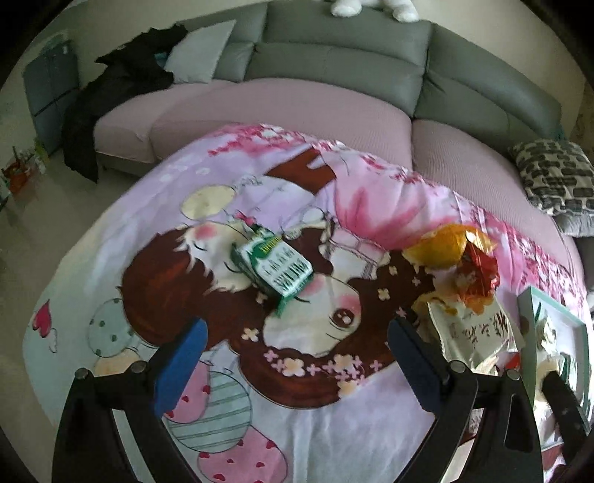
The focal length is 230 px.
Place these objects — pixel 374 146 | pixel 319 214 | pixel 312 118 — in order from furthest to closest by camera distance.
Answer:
pixel 312 118
pixel 374 146
pixel 319 214

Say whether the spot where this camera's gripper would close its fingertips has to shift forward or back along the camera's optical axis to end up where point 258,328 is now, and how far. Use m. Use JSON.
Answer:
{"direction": "forward", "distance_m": 0.049}

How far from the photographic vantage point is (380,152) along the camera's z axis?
1.339 ft

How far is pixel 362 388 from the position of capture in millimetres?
154

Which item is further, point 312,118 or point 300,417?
point 312,118

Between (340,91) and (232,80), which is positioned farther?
(232,80)

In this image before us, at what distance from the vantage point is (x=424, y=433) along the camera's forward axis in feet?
0.414

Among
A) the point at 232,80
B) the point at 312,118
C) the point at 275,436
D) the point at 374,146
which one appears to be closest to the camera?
the point at 275,436

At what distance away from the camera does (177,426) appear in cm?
12.1

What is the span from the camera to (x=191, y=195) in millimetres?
254

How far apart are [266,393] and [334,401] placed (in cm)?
5.2

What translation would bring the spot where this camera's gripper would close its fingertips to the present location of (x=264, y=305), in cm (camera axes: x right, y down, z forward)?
(-2.7, 0.8, 6.3)

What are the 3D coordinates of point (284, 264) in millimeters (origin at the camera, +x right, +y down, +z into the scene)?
(-9, 7, 193)

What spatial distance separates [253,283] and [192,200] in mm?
132

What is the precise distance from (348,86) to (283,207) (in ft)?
2.551

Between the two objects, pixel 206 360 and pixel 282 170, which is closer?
pixel 206 360

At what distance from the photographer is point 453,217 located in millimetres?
277

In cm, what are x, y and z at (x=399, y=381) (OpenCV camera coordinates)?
(8.7, 10.5, 15.7)

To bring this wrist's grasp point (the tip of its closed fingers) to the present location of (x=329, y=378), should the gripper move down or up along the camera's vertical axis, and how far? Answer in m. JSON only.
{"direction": "down", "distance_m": 0.061}

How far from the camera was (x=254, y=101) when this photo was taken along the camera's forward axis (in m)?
0.524

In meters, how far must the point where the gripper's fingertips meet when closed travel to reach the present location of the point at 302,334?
0.058

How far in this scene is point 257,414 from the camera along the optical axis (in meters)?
0.138

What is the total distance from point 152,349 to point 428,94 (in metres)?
1.062

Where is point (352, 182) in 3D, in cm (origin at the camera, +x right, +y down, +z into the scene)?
(7.5, -9.9, 28.9)

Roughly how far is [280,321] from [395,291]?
0.113m

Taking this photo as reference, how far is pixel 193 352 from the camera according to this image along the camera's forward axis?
9.1 cm

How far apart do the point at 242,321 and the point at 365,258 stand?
0.134 metres
